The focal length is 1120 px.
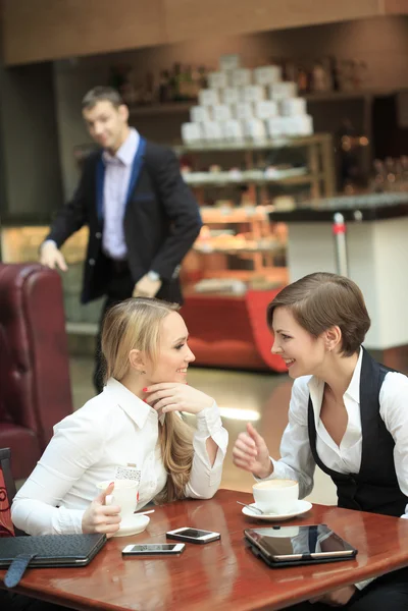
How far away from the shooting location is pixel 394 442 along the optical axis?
106 inches

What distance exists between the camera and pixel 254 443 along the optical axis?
2725 mm

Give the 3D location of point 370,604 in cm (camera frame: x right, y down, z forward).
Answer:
(37, 66, 247)

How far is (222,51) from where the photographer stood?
38.2ft

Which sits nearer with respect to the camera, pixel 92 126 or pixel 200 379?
pixel 92 126

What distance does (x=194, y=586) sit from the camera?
6.75 ft

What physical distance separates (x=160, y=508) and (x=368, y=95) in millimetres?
8680

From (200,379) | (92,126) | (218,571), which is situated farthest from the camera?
(200,379)

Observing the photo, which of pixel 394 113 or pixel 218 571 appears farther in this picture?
pixel 394 113

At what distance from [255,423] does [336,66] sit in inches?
207

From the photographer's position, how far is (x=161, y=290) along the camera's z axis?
17.9 ft

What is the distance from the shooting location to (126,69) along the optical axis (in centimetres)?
1192

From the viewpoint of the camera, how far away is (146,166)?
5.61 metres

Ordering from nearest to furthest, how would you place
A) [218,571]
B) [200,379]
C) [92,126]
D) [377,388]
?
[218,571]
[377,388]
[92,126]
[200,379]

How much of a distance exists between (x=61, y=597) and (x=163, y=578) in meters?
0.19

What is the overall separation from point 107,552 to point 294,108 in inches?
271

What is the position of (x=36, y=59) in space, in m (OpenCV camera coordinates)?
(-1.62, -2.38, 10.85)

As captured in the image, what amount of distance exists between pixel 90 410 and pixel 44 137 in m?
9.26

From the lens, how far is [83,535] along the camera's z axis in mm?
2365

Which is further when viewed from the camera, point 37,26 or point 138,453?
point 37,26

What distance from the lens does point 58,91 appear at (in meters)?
11.8

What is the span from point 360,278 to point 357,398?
5.32 meters

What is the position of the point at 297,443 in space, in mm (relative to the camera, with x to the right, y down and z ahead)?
(241, 357, 2902)
